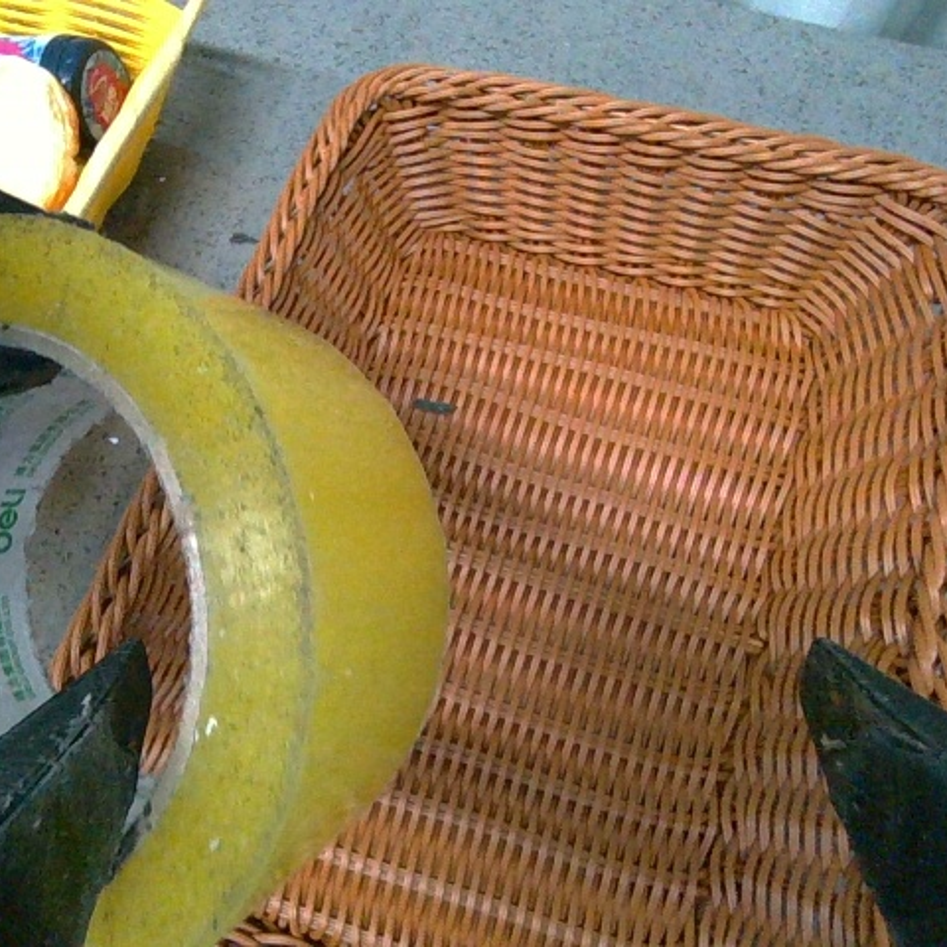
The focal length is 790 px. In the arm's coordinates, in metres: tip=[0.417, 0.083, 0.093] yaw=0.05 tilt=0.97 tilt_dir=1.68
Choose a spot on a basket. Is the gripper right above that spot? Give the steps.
Basket: pixel (687, 354)
Where the gripper would land: (459, 779)
Gap right in the picture ≈ 0.092 m
Gap up in the picture ≈ 0.157 m
Picture right, in the arm's axes = (cos(yaw), sin(yaw)) = (cos(0.05), sin(0.05)) = (0.999, 0.050)
Picture up, in the arm's axes = (-sin(yaw), cos(yaw)) = (-0.050, 0.999)
Move = gap right × picture right + gap up × picture up = 0.092 × (0.999, 0.050) + 0.157 × (-0.050, 0.999) = (0.084, 0.161) m
Goal = tip + move = (0.417, 0.083) + (0.084, 0.161) = (0.501, 0.244) m
Length of the move = √(0.084² + 0.161²) = 0.182 m
Lined up (within 0.02 m)? 0.182 ≥ 0.02, so no
